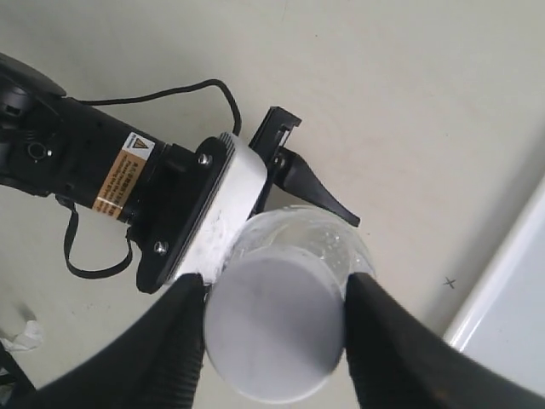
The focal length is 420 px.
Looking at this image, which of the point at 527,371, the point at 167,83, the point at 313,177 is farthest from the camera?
the point at 167,83

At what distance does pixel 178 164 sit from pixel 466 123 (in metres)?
0.230

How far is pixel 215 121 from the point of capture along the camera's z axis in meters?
0.367

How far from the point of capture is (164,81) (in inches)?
14.84

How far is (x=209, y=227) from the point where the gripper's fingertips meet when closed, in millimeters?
81

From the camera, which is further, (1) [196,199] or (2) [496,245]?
(2) [496,245]

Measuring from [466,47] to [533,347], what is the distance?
0.762ft

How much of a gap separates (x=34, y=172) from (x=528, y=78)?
0.351 metres

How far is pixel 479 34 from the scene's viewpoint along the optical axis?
1.105 feet

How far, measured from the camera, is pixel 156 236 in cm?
20.6

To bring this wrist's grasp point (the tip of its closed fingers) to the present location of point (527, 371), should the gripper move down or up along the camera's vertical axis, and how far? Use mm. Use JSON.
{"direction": "down", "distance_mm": 100}

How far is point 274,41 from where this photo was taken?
1.193ft

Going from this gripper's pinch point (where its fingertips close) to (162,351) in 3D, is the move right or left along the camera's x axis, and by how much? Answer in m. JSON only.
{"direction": "left", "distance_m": 0.021}

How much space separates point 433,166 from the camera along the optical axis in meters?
0.334

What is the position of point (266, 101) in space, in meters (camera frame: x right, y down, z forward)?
(-0.004, -0.074, 0.361)

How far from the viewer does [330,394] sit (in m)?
0.082

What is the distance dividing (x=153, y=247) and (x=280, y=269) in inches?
4.37

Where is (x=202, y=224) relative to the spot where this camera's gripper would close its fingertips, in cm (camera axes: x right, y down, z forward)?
(-3.3, -1.7, 7.1)

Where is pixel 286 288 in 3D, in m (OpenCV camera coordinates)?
(0.004, 0.026, 0.108)

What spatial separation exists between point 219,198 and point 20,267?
11.31 inches

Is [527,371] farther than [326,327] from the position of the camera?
Yes

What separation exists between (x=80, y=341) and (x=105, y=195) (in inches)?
7.56

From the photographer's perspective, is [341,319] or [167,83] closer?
[341,319]

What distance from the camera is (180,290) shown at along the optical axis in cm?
10.1

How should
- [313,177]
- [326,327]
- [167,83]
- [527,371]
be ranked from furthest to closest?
[167,83] → [527,371] → [313,177] → [326,327]

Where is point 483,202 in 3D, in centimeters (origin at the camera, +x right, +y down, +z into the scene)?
(16.3, 1.1, 32.5)

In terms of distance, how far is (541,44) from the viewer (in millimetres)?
328
